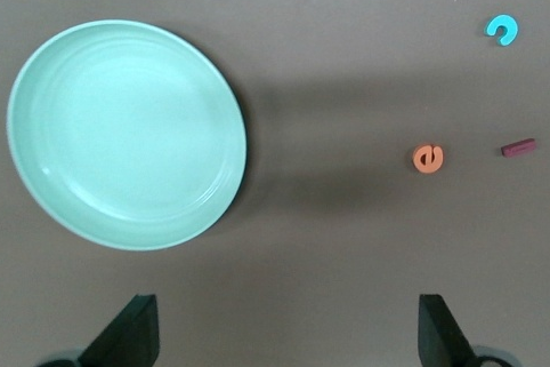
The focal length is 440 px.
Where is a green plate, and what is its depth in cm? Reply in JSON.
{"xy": [127, 128], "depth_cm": 38.4}
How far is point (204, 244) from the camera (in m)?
0.417
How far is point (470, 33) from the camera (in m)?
0.367
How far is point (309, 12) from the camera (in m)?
0.363
